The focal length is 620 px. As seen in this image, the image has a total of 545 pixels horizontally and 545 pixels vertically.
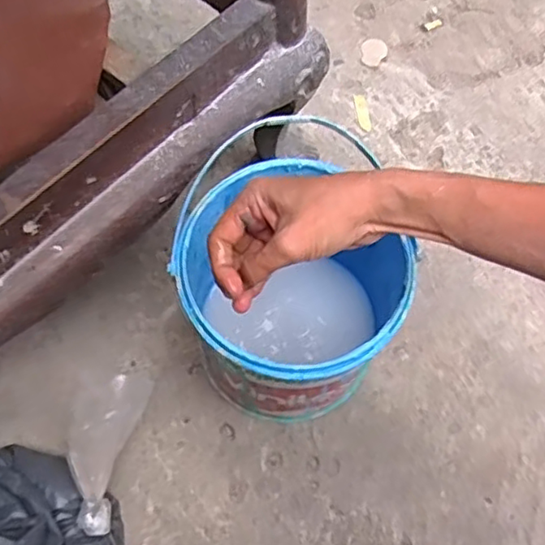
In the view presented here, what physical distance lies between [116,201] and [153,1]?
0.529m

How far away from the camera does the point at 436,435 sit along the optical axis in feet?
2.013

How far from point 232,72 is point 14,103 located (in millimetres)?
176

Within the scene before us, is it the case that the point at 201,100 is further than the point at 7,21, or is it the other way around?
the point at 201,100

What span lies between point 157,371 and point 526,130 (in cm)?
54.0

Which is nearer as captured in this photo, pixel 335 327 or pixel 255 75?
pixel 255 75

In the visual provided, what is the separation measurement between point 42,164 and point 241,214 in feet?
0.470

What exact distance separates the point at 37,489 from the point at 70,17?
383 mm

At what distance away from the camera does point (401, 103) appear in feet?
2.649

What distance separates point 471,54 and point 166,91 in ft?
1.796

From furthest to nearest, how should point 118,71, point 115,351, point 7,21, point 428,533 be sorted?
point 115,351 → point 428,533 → point 118,71 → point 7,21

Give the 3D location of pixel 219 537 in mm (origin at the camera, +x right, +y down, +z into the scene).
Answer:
(-49, 244, 572)

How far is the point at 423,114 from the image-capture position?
2.624 ft

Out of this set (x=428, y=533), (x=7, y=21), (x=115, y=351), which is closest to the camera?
(x=7, y=21)

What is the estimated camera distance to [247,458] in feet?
1.972

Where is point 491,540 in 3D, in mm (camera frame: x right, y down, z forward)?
(202, 246, 572)

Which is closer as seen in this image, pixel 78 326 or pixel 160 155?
pixel 160 155

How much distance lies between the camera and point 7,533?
0.510 metres

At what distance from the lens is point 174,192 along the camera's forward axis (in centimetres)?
49.4

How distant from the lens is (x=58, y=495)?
0.538m

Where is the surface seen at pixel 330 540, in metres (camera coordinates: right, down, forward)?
(0.053, 0.247, 0.573)

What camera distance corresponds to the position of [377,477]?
1.954 feet

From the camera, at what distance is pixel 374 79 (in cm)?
82.4
